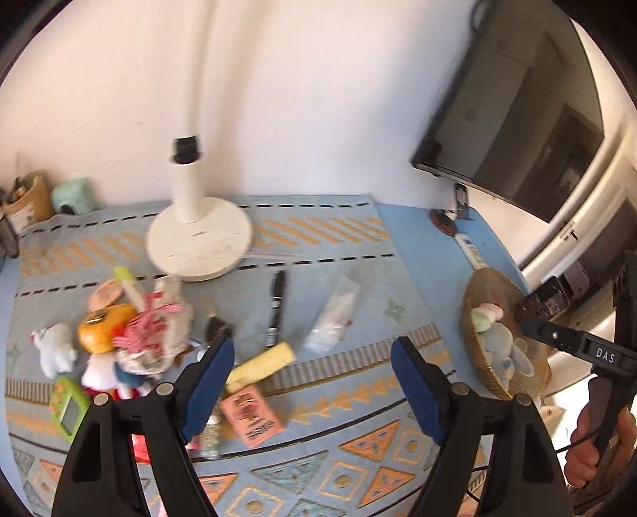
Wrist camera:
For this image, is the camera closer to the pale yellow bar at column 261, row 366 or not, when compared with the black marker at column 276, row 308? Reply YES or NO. YES.
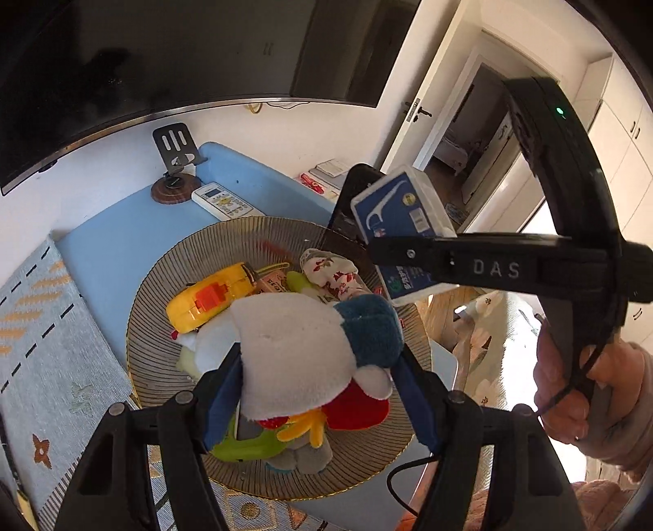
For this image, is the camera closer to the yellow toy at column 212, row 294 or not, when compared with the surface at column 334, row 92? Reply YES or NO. YES.
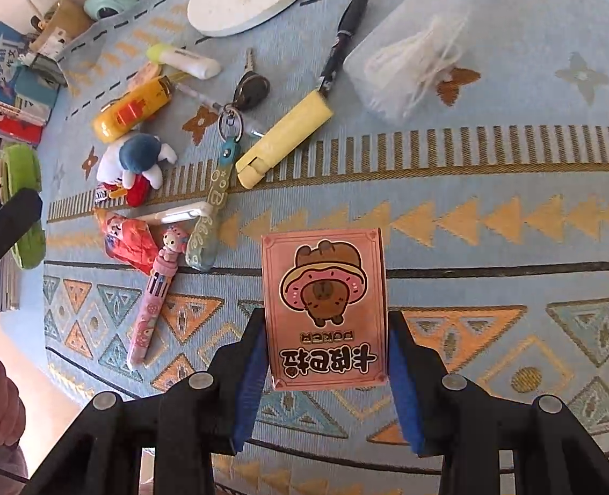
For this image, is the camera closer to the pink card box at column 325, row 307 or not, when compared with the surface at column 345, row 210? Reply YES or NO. YES.
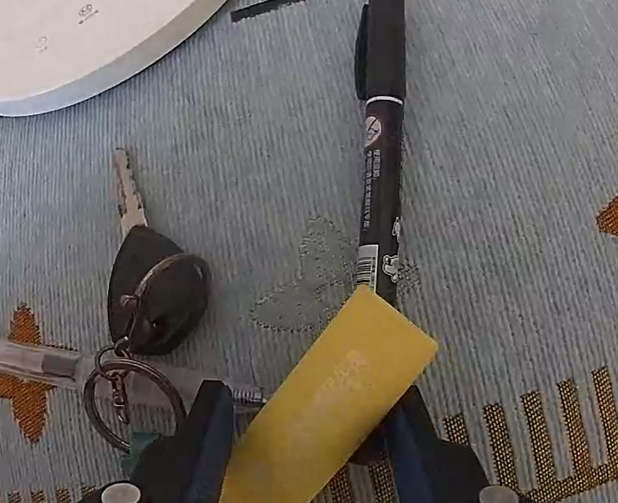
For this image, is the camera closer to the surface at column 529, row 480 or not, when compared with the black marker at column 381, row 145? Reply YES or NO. YES.
